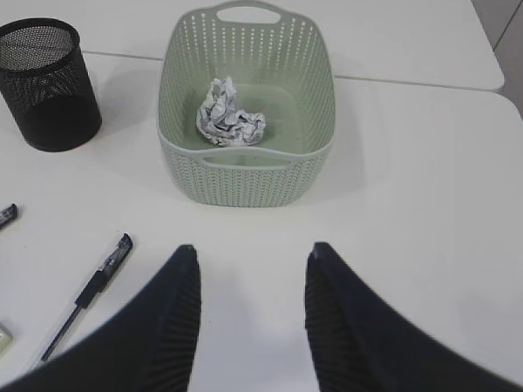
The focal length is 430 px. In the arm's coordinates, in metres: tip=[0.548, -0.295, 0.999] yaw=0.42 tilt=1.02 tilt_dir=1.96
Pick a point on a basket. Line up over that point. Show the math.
Basket: at (277, 65)
Going straight down, the gripper lands at: (232, 380)
Error right in the image: about 0.049 m
Error up in the image: about 0.331 m
Image right, in the arm's axes = (cos(yaw), sin(yaw)) = (cos(0.42), sin(0.42)) = (0.913, 0.408)
Image up, in the arm's axes = (-sin(yaw), cos(yaw)) = (-0.408, 0.913)
Move = error right * image right + error up * image up = 0.049 * (0.913, 0.408) + 0.331 * (-0.408, 0.913) = (-0.090, 0.322) m
New position = tip + move = (0.548, -0.295) + (-0.090, 0.322) = (0.458, 0.027) m
Length of the move = sqrt((-0.090)^2 + 0.322^2) = 0.334 m
Lined up already (within 0.02 m)? 0.334 >= 0.02, so no
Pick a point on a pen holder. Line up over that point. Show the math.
Pen holder: at (33, 58)
Going straight down, the gripper lands at: (232, 380)
Error right in the image: about -0.206 m
Error up in the image: about 0.295 m
Image right, in the arm's axes = (cos(yaw), sin(yaw)) = (cos(0.42), sin(0.42)) = (0.913, 0.408)
Image up, in the arm's axes = (-sin(yaw), cos(yaw)) = (-0.408, 0.913)
Move = error right * image right + error up * image up = -0.206 * (0.913, 0.408) + 0.295 * (-0.408, 0.913) = (-0.308, 0.185) m
New position = tip + move = (0.548, -0.295) + (-0.308, 0.185) = (0.240, -0.110) m
Length of the move = sqrt((-0.308)^2 + 0.185^2) = 0.359 m
Lined up already (within 0.02 m)? 0.359 >= 0.02, so no
